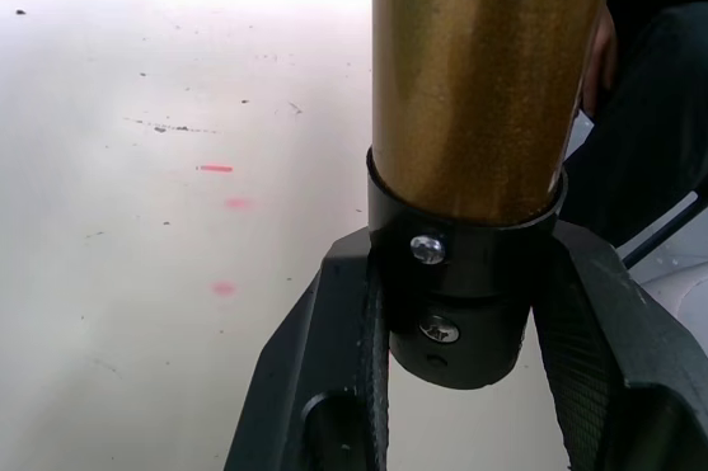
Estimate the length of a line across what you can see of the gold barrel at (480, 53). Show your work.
Actual size ~ 2.7 cm
Edge pixels: (374, 53), (586, 53)
Size in pixels = 586 - 374 = 212 px
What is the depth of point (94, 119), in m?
0.181
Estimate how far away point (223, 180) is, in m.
0.175
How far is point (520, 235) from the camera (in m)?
0.071
